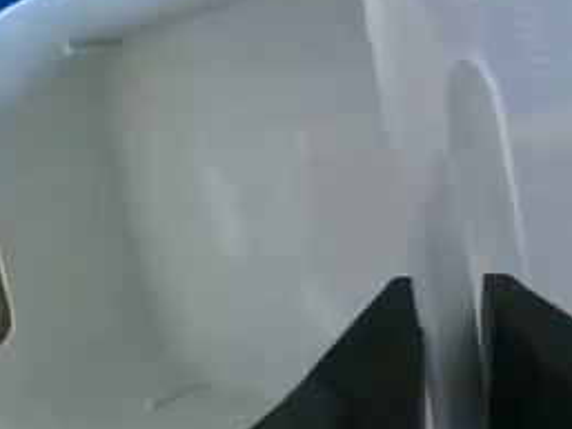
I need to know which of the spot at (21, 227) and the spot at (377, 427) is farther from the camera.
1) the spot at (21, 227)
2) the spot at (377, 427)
1) the spot at (21, 227)
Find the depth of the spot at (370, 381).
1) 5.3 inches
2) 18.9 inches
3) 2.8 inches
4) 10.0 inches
3) 2.8 inches
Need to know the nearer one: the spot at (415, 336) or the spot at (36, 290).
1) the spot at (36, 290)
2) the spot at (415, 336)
2) the spot at (415, 336)
